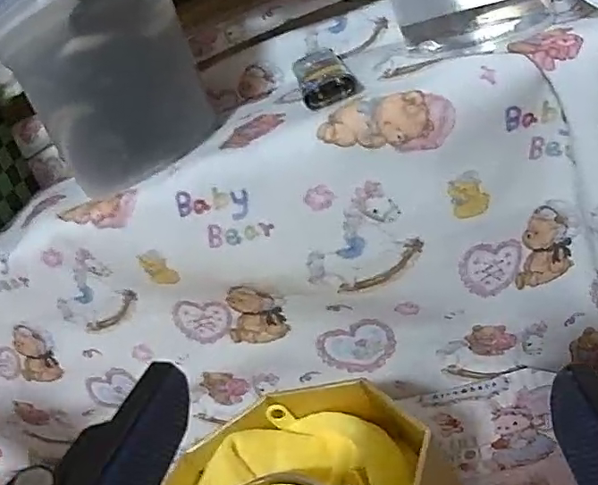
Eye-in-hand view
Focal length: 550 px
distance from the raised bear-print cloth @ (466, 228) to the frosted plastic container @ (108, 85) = 16.1 cm.
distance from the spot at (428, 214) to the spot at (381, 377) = 9.3 cm.
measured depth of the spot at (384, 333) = 24.4 cm.
